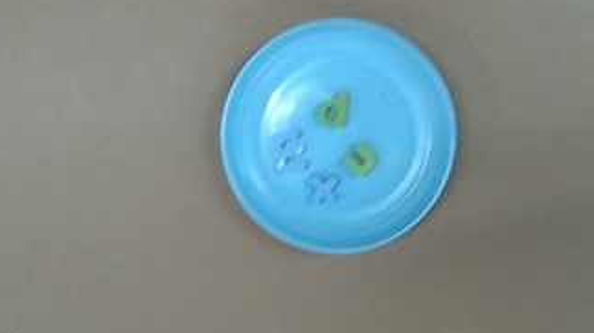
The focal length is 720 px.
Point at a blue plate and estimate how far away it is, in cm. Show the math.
Position in the image: (392, 81)
Endpoints: (221, 136), (456, 136)
Apparent size = 456 − 221 = 235 px
True size ≈ 20.1 cm
Depth = focal length × true size ÷ apparent size = 720 × 20.1 ÷ 235 = 61.6 cm
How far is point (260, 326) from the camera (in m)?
0.641
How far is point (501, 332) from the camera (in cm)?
63.1
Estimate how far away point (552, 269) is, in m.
0.628
